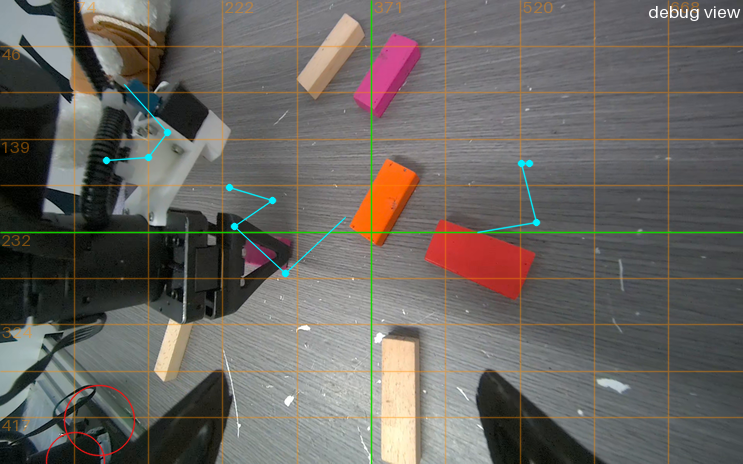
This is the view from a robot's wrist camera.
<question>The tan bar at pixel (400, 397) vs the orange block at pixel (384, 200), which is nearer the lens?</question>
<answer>That would be the tan bar.</answer>
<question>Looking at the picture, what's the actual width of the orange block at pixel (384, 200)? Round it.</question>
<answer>Maybe 0.03m.</answer>
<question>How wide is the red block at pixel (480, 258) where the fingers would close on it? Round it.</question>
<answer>Somewhere near 0.03m.</answer>
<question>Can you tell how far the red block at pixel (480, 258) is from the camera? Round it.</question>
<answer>The red block at pixel (480, 258) sits about 0.17m away.</answer>
